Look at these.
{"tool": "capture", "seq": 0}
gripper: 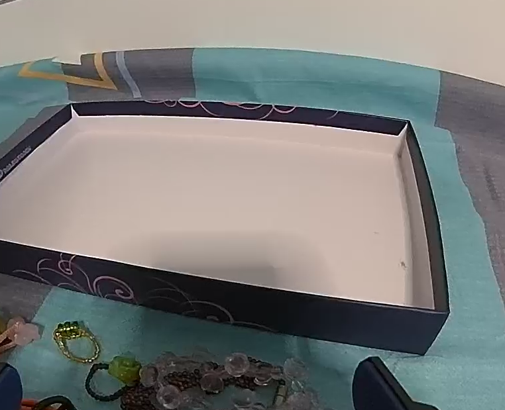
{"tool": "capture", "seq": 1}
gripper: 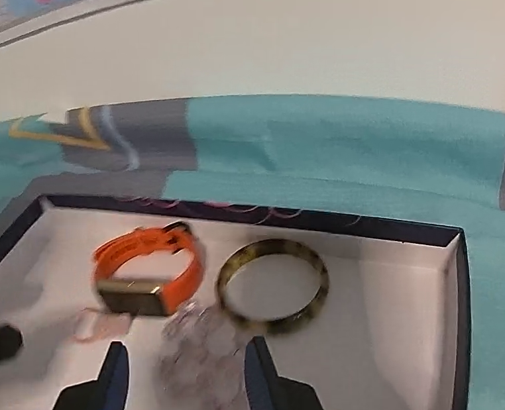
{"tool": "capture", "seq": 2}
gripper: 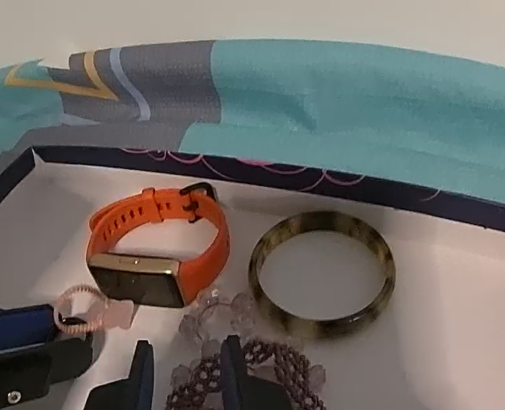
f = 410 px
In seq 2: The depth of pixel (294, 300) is sixteen centimetres.
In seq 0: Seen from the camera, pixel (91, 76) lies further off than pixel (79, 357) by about twenty-seven centimetres.
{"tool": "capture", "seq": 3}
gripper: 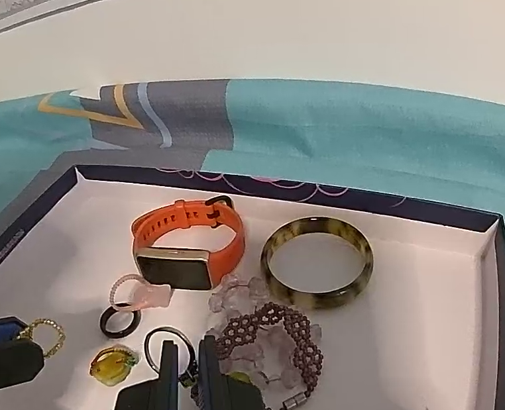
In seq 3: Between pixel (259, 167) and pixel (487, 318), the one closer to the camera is pixel (487, 318).
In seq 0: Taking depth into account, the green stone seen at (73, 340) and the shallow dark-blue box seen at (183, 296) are six centimetres apart.
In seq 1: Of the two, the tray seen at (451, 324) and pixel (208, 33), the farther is pixel (208, 33).
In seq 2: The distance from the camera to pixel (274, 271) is seventeen centimetres.
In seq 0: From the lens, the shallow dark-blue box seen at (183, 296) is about eighteen centimetres away.
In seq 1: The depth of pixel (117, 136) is thirty-seven centimetres.
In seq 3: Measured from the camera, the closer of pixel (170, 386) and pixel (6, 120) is pixel (170, 386).
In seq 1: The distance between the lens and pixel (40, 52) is thirty-five centimetres.
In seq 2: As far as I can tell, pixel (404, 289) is sixteen centimetres from the camera.
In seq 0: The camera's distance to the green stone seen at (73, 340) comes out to eighteen centimetres.
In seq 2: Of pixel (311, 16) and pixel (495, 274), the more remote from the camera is pixel (311, 16).
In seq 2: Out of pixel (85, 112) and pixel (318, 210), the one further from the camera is pixel (85, 112).
